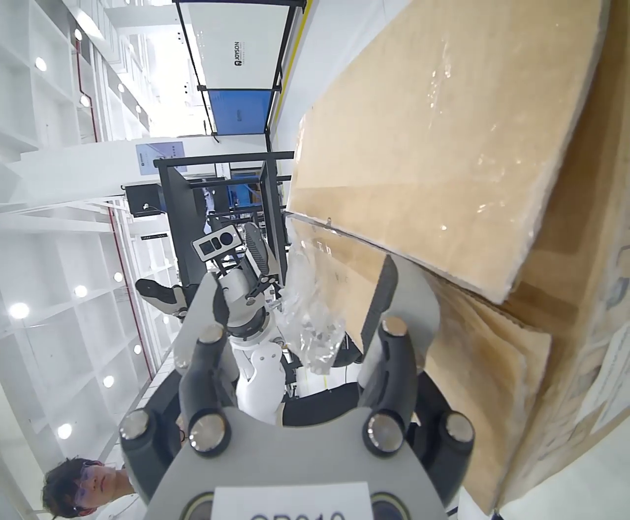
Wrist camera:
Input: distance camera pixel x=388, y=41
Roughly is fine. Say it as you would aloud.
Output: Eleven centimetres
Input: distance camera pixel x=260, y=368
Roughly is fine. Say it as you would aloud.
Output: Thirty-nine centimetres
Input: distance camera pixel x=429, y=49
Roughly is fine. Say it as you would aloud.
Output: Eight centimetres
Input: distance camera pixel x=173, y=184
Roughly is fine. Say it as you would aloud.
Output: Seventy-eight centimetres
